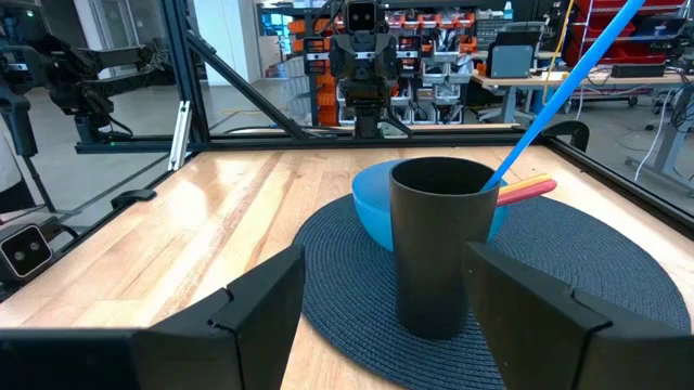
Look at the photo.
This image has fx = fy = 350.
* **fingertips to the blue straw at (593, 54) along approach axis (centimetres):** 11.8
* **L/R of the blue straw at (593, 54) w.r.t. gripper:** right
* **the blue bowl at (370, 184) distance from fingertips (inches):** 12.7
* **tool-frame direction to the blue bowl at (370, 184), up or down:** down
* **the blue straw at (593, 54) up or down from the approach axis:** up
